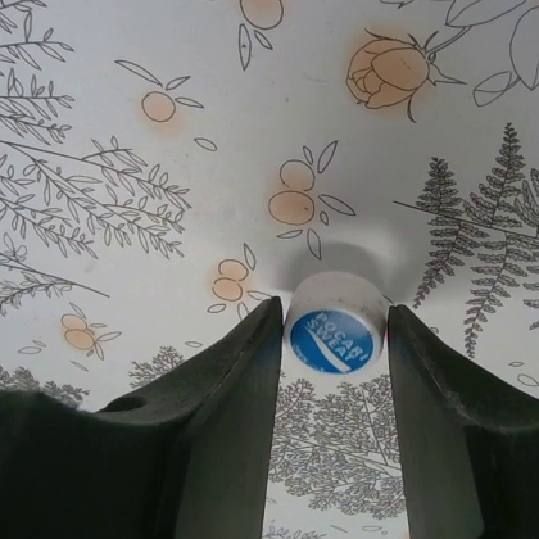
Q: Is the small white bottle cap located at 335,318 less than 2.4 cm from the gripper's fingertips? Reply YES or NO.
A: YES
